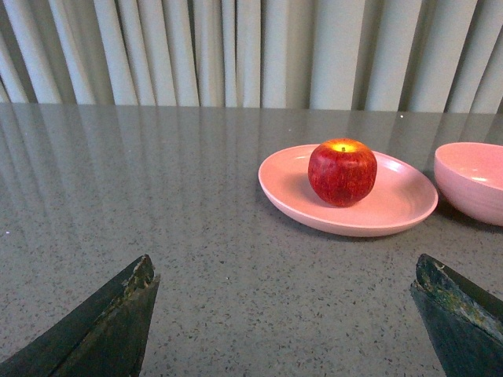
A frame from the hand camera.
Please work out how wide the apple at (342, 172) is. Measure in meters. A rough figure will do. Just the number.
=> 0.07
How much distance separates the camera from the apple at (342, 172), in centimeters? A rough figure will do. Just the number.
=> 31
